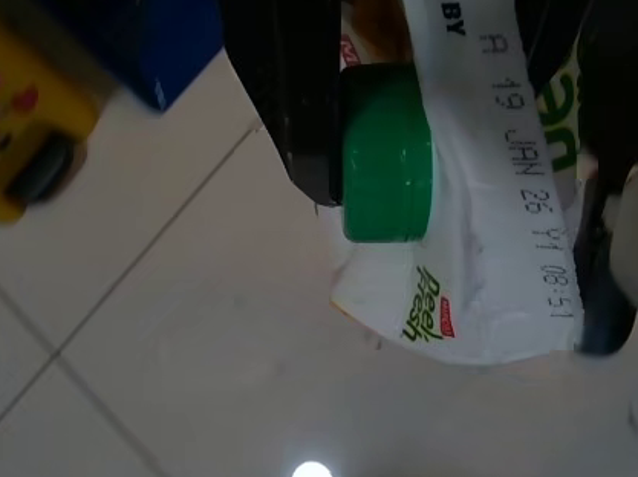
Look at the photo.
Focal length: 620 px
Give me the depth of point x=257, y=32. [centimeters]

That's 6.9cm.

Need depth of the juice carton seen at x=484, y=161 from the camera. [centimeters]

The camera is 7.5cm from the juice carton seen at x=484, y=161.

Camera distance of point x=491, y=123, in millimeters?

The camera is 73mm from point x=491, y=123.

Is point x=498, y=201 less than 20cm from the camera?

Yes.

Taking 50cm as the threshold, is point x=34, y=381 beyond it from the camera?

Yes.

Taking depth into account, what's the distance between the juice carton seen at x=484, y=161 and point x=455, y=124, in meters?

~0.006m

